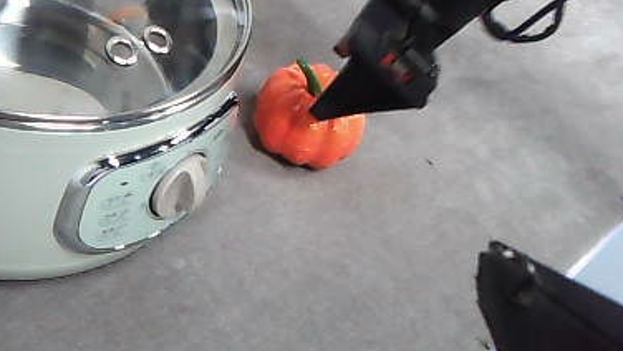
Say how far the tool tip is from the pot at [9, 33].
Roughly 41.6cm.
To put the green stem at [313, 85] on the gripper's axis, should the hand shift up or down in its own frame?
Down.
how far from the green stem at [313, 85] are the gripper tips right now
Roughly 40.6cm.
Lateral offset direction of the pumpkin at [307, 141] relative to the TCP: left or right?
Right.
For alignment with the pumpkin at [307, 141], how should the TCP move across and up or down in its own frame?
Right by 5.5cm, down by 13.0cm.
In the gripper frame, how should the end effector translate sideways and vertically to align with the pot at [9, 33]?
Left by 14.9cm, down by 5.3cm.
